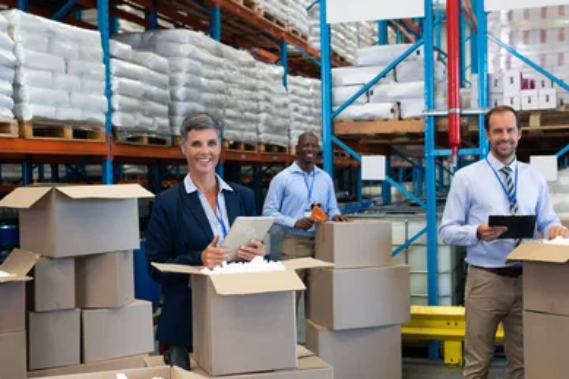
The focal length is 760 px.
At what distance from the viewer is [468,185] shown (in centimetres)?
426

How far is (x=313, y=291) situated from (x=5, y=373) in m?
2.53

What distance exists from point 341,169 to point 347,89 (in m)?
12.9

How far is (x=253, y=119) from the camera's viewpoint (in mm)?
9854

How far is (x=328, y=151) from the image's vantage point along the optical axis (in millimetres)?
7364

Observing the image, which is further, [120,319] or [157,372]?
[120,319]

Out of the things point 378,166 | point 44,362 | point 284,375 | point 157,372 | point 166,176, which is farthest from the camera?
point 166,176

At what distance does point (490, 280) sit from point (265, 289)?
1.93 m

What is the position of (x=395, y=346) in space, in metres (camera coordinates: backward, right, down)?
(-6.02, 0.88, 1.24)

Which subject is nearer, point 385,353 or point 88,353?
point 88,353

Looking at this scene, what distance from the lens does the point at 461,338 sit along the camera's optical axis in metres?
6.40

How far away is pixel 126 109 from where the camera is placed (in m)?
6.94

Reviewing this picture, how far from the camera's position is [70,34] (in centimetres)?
617

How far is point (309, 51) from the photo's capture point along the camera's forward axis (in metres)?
13.3

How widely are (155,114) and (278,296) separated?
197 inches

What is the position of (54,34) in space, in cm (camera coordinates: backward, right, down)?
(-600, -181, -122)

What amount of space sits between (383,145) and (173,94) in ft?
9.18

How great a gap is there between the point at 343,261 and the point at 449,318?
3.86 feet

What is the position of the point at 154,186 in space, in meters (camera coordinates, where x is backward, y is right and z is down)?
(-9.79, -1.67, -0.04)

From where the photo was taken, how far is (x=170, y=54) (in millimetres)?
7869

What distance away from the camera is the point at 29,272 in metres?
4.89

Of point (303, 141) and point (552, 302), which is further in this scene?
point (303, 141)

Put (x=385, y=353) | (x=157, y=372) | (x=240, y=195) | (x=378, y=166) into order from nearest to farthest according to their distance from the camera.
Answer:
1. (x=157, y=372)
2. (x=240, y=195)
3. (x=385, y=353)
4. (x=378, y=166)
